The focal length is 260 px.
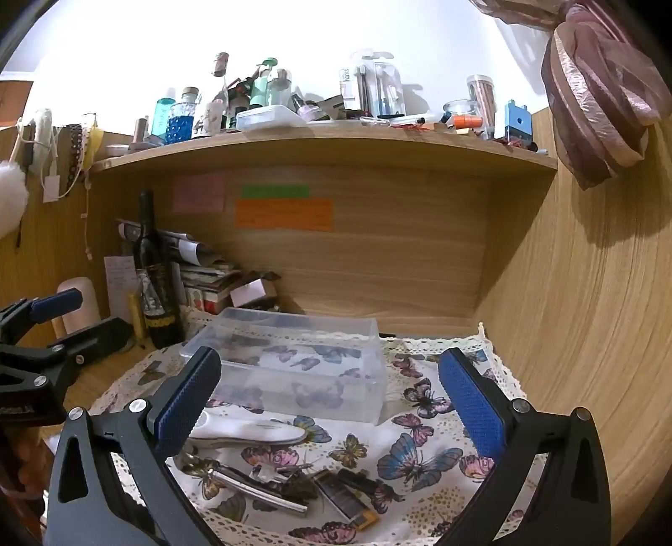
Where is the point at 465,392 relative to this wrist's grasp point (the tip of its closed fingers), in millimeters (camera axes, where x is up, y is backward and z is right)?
(-6, 49, 50)

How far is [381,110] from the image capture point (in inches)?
15.29

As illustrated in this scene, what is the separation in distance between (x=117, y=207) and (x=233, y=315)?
36.2cm

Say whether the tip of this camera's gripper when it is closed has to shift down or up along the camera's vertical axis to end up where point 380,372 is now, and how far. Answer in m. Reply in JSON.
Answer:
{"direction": "down", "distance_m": 0.071}

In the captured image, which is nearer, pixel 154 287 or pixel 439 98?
pixel 154 287

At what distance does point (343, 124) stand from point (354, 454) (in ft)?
1.19

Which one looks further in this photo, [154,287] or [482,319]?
[482,319]

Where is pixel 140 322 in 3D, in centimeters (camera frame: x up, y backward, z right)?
(-8.8, -41.9, -38.3)

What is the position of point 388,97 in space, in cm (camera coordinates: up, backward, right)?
(32.9, -37.9, 10.8)

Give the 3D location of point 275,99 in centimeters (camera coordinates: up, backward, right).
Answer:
(29.0, -34.2, -8.7)

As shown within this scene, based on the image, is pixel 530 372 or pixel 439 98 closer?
pixel 530 372

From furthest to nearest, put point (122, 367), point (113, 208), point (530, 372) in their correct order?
point (113, 208) → point (122, 367) → point (530, 372)

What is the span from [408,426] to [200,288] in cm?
41.4

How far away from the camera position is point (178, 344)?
15.92 inches

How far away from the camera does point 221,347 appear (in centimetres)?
42.6

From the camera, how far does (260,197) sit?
19.58 inches

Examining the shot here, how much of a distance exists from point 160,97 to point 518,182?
2.248 feet

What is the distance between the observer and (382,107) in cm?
38.7

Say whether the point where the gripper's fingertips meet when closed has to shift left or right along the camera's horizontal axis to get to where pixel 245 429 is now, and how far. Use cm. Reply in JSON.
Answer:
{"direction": "left", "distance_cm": 9.2}

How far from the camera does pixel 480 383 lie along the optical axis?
0.247ft

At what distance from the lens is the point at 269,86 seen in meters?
0.34

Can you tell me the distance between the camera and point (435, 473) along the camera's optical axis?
0.20 metres

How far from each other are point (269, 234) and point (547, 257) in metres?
0.49

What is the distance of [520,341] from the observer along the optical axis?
0.990 feet

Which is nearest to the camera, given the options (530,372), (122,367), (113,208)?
(530,372)

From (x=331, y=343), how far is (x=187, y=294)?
0.29 m

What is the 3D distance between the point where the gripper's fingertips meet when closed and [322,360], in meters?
0.31
